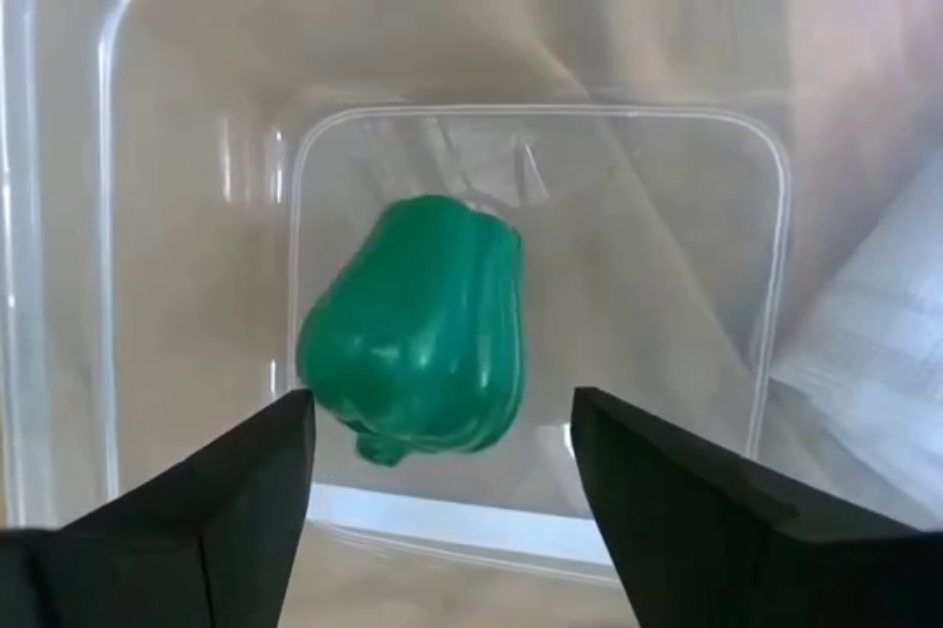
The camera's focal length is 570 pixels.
- offset to the dark green toy pepper, gripper frame: left 0.6 cm, up 1.3 cm and forward 0.8 cm
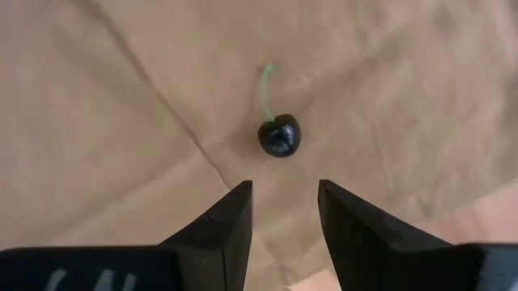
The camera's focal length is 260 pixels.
- offset to the dark cherry at (278, 135), gripper frame: left 0.2 cm, up 0.9 cm and forward 4.8 cm
